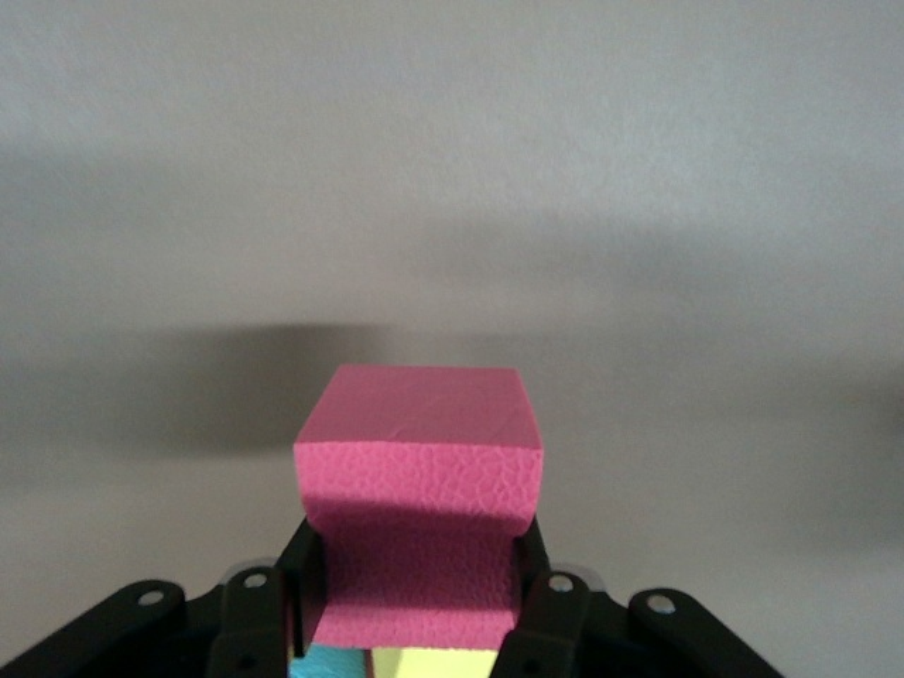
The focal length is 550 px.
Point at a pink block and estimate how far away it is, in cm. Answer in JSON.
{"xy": [418, 459], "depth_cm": 12.8}
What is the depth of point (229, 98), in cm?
22.1
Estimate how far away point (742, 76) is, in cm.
26.8
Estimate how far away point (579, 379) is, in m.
0.299
